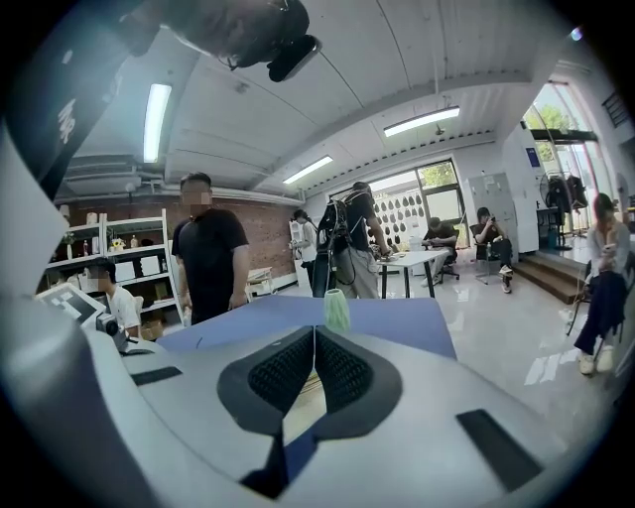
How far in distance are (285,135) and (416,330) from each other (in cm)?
294.4

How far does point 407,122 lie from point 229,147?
288.4cm

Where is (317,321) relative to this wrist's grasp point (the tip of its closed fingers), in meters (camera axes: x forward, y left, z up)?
(0.329, -0.014, -0.165)

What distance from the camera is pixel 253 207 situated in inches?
156.02

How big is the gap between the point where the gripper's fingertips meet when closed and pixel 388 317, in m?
0.362

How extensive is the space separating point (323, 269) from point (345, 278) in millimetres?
196

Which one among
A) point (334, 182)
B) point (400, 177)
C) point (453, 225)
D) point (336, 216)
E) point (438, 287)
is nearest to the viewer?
point (336, 216)

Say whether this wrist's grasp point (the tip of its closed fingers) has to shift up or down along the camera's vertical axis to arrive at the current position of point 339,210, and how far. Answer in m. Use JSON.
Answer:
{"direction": "up", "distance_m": 0.362}

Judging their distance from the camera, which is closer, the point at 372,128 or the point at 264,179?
the point at 372,128

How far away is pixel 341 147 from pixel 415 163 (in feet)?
6.410

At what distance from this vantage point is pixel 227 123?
157.6cm

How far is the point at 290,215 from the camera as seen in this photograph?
16.304 feet

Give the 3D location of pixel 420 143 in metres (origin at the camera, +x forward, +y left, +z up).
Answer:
(2.627, -2.430, 2.511)

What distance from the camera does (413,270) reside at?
10.176 ft

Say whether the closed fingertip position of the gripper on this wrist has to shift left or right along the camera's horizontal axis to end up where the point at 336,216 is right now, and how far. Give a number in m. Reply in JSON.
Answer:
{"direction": "right", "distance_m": 0.165}

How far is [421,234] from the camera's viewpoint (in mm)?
3411

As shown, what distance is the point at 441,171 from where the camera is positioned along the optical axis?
9.398ft

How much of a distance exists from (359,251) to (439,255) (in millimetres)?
895

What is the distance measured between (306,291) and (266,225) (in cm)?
219.6

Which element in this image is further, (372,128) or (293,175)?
(293,175)

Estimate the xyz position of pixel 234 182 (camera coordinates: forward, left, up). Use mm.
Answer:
(3300, 2029, 1730)

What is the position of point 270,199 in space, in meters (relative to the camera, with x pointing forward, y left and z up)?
(4.003, 1.276, 1.441)

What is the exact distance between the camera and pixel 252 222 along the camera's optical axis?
12.846 ft

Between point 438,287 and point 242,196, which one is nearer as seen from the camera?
point 438,287

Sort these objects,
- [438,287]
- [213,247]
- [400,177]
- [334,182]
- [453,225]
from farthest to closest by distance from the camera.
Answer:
[334,182], [400,177], [453,225], [438,287], [213,247]

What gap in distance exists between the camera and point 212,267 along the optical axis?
714mm

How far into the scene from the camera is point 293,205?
16.683 feet
